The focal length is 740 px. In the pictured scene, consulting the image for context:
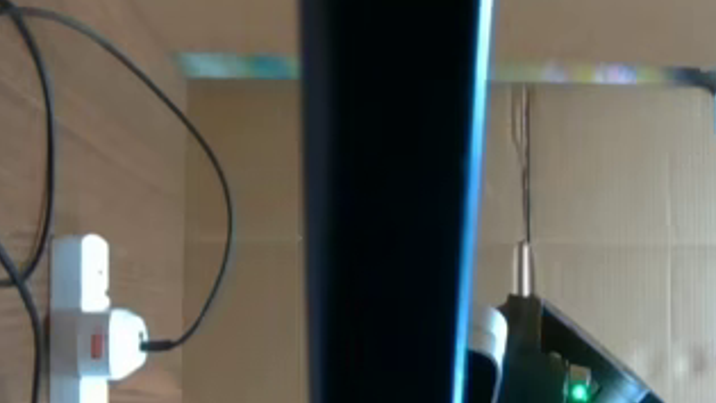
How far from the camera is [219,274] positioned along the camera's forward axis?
3.181ft

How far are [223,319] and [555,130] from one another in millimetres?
501

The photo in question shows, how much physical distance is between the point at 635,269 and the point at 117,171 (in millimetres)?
645

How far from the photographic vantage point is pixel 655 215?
3.131ft

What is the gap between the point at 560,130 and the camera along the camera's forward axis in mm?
974

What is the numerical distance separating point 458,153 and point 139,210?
2.494 ft

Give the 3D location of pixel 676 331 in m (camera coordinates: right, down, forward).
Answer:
(0.414, 0.169, 0.933)

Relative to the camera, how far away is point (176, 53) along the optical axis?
92.0 centimetres

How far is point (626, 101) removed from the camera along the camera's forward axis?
977 mm

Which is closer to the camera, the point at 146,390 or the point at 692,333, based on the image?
the point at 146,390

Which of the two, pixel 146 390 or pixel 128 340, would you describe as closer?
pixel 128 340

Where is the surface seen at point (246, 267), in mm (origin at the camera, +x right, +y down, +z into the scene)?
(-146, 89, 977)

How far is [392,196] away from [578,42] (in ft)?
2.946

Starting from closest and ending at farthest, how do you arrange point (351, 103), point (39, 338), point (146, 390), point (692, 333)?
point (351, 103) → point (39, 338) → point (146, 390) → point (692, 333)

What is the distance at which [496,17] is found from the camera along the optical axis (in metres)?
0.825

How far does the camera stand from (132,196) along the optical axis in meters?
0.747

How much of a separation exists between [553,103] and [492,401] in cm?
85.2

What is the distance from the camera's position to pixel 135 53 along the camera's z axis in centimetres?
76.8

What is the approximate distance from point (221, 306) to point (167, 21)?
0.361 meters

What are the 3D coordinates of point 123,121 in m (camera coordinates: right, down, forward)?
(-0.225, -0.075, 0.729)

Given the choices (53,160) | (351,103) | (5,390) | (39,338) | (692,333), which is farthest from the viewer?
(692,333)

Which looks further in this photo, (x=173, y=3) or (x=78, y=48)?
(x=173, y=3)

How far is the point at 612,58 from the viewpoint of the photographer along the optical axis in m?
0.936
